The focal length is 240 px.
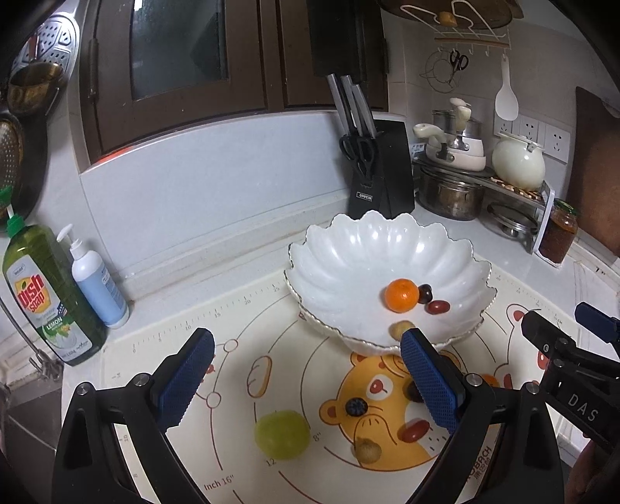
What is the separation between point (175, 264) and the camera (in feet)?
1.246

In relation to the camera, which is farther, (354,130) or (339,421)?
(354,130)

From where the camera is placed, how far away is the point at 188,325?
0.309 m

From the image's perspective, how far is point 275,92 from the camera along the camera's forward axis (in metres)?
0.403

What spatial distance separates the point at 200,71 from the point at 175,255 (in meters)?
0.359

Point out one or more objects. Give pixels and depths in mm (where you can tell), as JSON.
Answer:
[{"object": "rough tan fruit", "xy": [367, 450], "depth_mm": 152}, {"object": "glossy white bowl", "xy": [372, 248], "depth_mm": 394}, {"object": "small tan fruit", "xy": [399, 328]}, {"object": "dark grape", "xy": [425, 294], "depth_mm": 291}, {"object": "oval red date", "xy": [438, 307], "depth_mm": 276}, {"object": "blueberry", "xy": [357, 407], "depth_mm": 194}]

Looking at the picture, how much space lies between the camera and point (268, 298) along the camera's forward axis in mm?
350

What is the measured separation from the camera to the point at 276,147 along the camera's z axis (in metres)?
0.406

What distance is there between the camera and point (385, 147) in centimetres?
39.6

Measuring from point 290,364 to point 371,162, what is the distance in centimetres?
37.1

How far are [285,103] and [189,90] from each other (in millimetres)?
208

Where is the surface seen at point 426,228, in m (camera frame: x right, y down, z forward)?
(0.204, -0.061, 0.371)

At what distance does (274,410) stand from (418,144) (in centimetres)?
67.6

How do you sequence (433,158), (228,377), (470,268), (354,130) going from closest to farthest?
(228,377)
(470,268)
(354,130)
(433,158)

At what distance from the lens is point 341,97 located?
354 mm

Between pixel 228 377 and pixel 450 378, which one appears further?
pixel 228 377

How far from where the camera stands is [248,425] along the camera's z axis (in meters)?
0.194

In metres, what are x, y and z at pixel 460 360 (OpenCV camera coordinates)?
(0.186, 0.118, 0.229)
